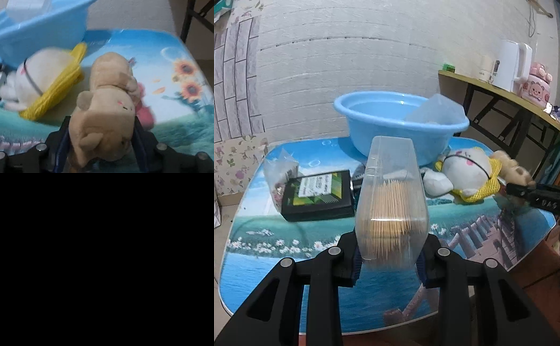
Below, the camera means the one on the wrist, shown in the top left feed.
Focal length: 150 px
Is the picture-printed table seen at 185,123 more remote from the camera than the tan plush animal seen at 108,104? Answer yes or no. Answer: yes
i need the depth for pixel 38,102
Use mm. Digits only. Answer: 122
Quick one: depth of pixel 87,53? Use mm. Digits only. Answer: 253
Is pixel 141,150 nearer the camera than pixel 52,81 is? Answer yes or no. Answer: yes
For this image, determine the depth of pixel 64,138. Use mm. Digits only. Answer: 87
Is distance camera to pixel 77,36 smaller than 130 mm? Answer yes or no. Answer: no
